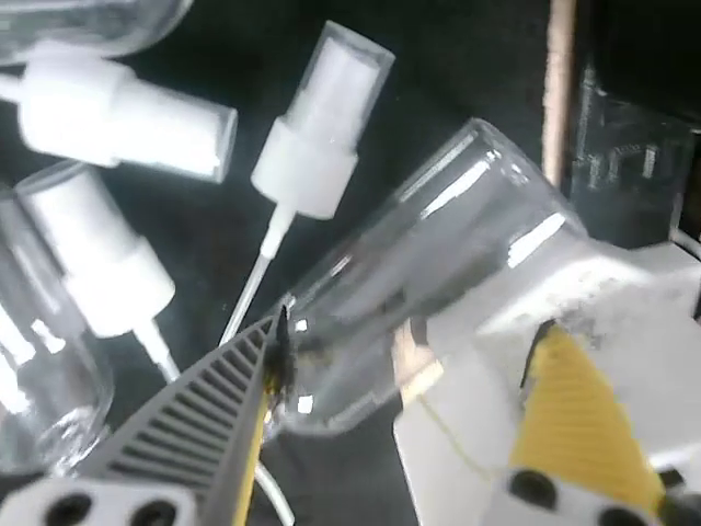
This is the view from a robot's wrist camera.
Q1. Is the spot at pixel <231, 215> nearer to the point the photo was taken from than the spot at pixel <272, 500>? Yes or no?
A1. Yes

Q2. Say the depth of the spot at pixel <449, 30>.
A2. Around 0.129 m

Q3. What's the z-distance of the spot at pixel <283, 259> from the camera?
A3. Around 0.157 m

